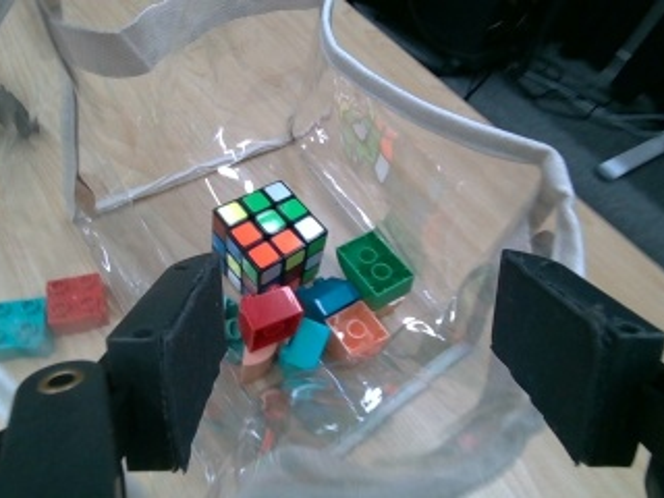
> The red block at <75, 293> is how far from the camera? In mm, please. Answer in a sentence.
The red block at <75, 293> appears at a camera distance of 283 mm.
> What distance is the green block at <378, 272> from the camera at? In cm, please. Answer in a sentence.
Measured from the camera, the green block at <378, 272> is 30.4 cm away.
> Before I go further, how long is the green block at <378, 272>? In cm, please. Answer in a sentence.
Taking its longest dimension, the green block at <378, 272> measures about 5.0 cm.
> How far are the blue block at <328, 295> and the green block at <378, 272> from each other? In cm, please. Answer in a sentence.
The real-world distance between the blue block at <328, 295> and the green block at <378, 272> is approximately 3.7 cm.
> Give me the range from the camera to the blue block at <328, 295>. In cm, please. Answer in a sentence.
Relative to the camera, the blue block at <328, 295> sits at a depth of 29.8 cm.
